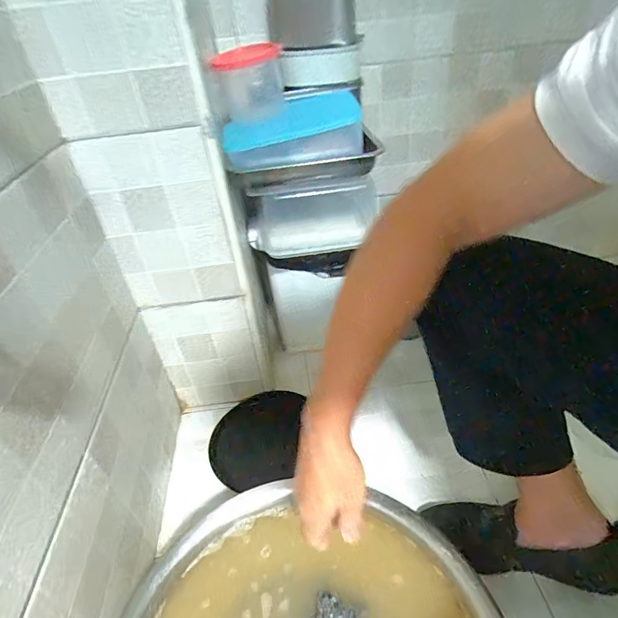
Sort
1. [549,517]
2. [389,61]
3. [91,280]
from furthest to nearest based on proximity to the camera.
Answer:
1. [389,61]
2. [91,280]
3. [549,517]

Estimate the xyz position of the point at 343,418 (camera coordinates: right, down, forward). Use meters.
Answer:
(0.035, 0.111, 0.409)

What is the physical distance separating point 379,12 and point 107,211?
635 mm

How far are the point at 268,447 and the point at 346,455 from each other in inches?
15.88

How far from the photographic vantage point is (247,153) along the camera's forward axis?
2.033ft

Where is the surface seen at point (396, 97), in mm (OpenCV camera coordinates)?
(201, -487, 927)

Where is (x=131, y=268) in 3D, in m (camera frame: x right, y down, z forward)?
(-0.302, -0.069, 0.687)

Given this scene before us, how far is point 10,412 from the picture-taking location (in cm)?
38.8

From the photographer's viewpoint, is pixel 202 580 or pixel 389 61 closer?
pixel 202 580

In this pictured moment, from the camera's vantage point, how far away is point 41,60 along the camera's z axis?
595mm

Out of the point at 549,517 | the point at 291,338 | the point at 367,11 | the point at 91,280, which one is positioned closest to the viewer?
the point at 549,517

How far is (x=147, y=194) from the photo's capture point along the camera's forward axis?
24.43 inches

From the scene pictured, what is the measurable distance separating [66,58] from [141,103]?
0.121 meters

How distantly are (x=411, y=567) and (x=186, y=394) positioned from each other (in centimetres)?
56.4

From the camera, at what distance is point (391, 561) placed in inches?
20.95

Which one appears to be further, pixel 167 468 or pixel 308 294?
pixel 308 294

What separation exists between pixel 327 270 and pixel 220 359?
30.6 centimetres

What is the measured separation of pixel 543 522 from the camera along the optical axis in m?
0.568

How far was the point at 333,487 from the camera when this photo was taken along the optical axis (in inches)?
15.84

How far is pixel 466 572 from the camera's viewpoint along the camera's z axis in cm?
50.2

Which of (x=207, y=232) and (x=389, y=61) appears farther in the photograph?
(x=389, y=61)

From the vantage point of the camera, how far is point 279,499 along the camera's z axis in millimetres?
605

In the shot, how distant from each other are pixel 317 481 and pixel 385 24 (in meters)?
0.854
